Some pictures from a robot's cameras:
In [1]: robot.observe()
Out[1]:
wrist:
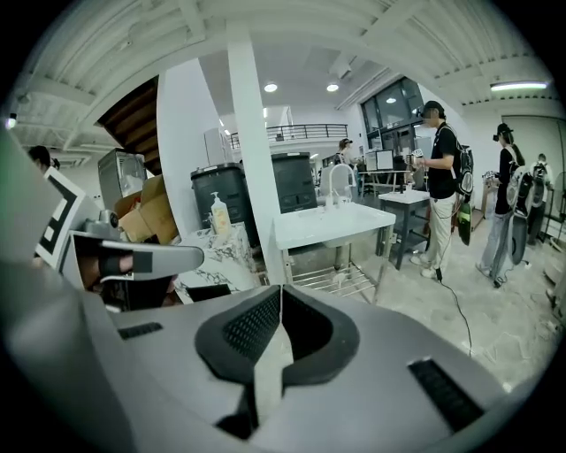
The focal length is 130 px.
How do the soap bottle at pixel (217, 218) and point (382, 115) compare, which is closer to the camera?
the soap bottle at pixel (217, 218)
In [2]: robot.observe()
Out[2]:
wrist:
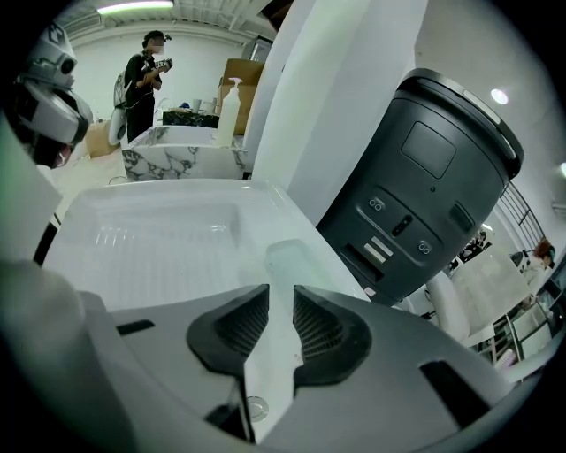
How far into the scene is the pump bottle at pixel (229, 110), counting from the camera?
around 0.41 m
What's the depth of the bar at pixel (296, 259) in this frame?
around 0.21 m
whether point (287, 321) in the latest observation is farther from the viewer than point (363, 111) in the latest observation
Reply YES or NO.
NO
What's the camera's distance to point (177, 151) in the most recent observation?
around 0.35 m
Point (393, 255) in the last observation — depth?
around 0.40 m
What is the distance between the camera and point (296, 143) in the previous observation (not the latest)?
around 5.77 m
